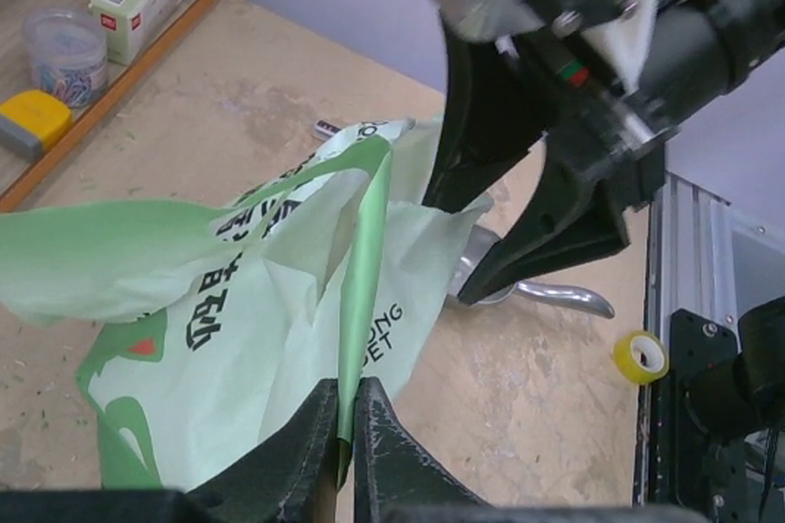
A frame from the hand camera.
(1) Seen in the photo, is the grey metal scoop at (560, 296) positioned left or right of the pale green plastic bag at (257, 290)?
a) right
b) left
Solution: a
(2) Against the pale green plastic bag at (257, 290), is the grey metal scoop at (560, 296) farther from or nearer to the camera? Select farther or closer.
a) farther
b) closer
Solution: a
